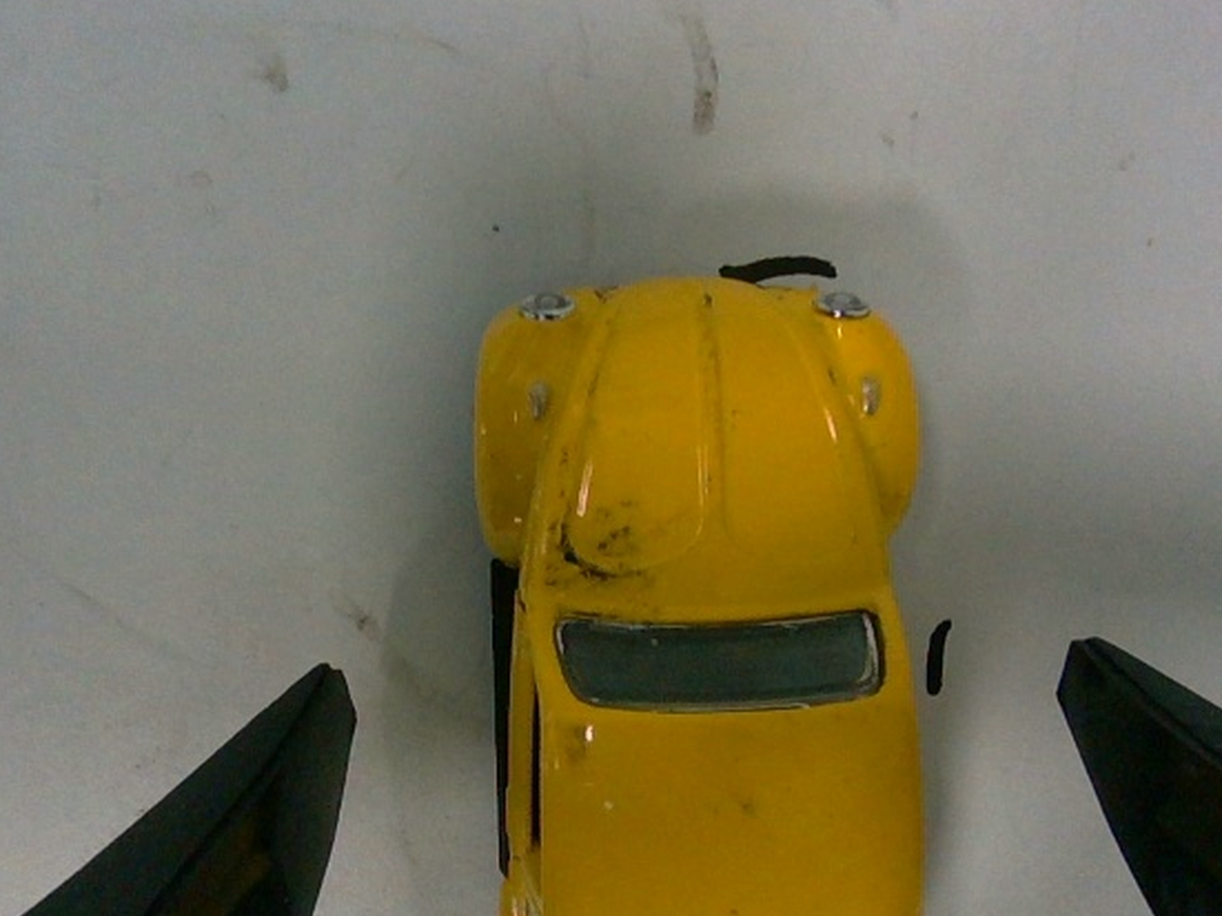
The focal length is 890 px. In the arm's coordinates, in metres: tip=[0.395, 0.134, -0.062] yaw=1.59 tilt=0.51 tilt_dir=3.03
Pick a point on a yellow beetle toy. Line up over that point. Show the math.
Yellow beetle toy: pixel (701, 599)
Where the gripper would land: (666, 672)
Offset right in the picture ≈ 0.000 m
Offset up in the picture ≈ 0.011 m
Picture right, in the arm's axes = (cos(yaw), sin(yaw)) = (cos(1.59), sin(1.59)) = (-0.019, 1.000)
Picture up, in the arm's axes = (-sin(yaw), cos(yaw)) = (-1.000, -0.019)
Move = offset right × picture right + offset up × picture up = 0.000 × (-0.019, 1.000) + 0.011 × (-1.000, -0.019) = (-0.011, 0.000) m
Goal = tip + move = (0.395, 0.134) + (-0.011, 0.000) = (0.384, 0.134) m
Distance to move = √((-0.011)² + 0.000²) = 0.011 m
Already lined up (within 0.02 m)? 0.011 < 0.02, so yes
